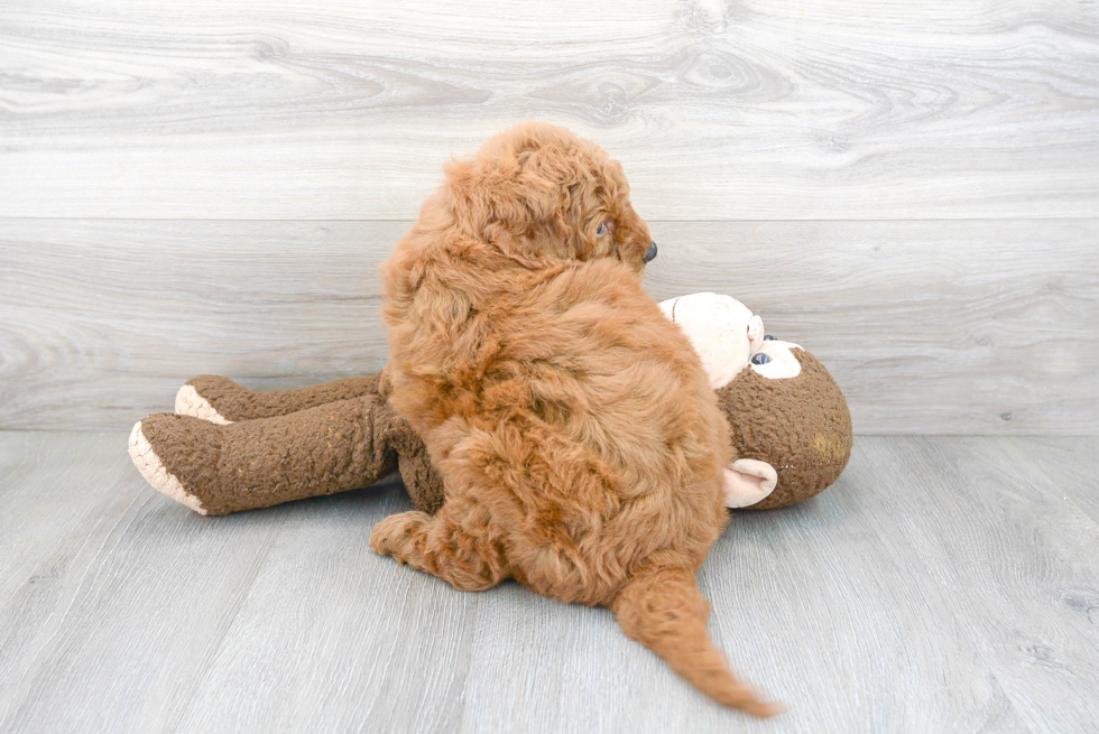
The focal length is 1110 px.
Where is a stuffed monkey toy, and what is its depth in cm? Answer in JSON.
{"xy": [376, 439], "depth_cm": 79.3}
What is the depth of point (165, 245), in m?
0.89
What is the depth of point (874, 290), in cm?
89.9
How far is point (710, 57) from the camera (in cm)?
84.1
